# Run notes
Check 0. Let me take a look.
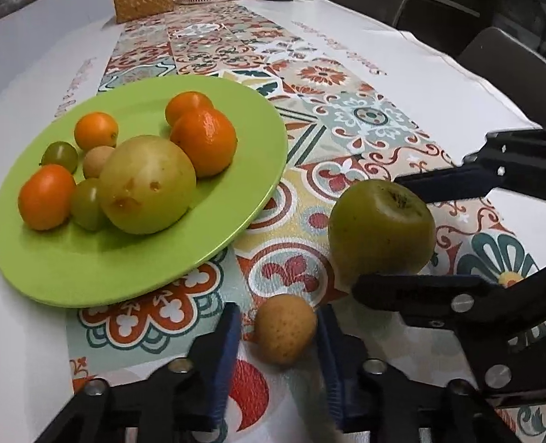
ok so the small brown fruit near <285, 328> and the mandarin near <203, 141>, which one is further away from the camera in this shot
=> The mandarin
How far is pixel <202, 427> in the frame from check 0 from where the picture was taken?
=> Approx. 0.063 meters
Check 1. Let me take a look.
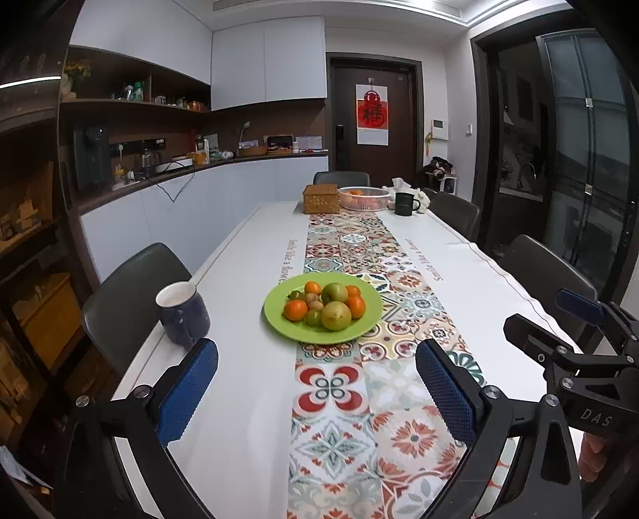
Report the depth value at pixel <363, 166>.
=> Approx. 2.368 meters
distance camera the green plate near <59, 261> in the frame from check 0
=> Approx. 0.124 meters
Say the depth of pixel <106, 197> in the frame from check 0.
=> Approx. 0.114 meters
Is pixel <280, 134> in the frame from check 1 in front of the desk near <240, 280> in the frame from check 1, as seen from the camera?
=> No
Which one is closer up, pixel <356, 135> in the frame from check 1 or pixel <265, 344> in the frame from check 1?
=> Pixel <265, 344> in the frame from check 1
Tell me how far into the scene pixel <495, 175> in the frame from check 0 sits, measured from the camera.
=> Approx. 0.107 meters
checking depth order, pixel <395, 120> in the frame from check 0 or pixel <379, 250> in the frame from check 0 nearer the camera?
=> Pixel <379, 250> in the frame from check 0
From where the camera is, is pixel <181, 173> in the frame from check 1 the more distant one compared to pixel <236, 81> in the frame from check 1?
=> No
